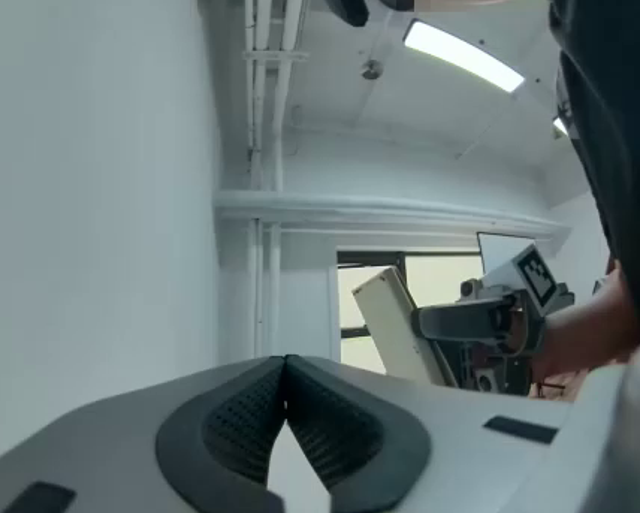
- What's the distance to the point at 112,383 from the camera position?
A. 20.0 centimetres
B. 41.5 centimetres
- B. 41.5 centimetres
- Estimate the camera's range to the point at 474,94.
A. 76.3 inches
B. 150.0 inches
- A. 76.3 inches
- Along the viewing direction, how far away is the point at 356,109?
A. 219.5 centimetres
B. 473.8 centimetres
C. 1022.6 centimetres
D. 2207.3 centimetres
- A. 219.5 centimetres
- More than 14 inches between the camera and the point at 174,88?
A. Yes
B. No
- A. Yes
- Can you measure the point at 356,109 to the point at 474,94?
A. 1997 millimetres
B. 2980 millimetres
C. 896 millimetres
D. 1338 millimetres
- D. 1338 millimetres
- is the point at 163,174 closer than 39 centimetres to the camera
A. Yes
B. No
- B. No
